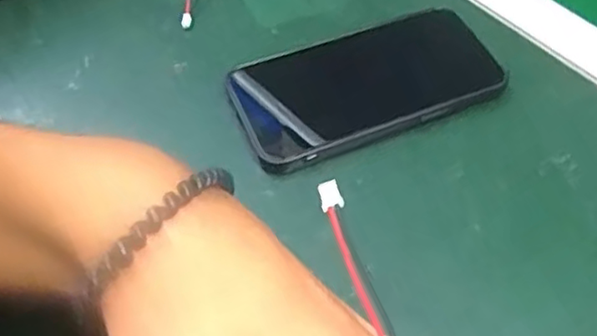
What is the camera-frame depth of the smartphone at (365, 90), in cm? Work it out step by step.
Edge pixels: (242, 128), (485, 47)
True span across the view ~ 14.3 cm
Span in the image = sqrt((485 - 242)**2 + (128 - 47)**2) = 256 px
Focal length ~ 640 px
Depth = focal length * true span / span in the image = 640 * 14.3 / 256 = 35.8 cm
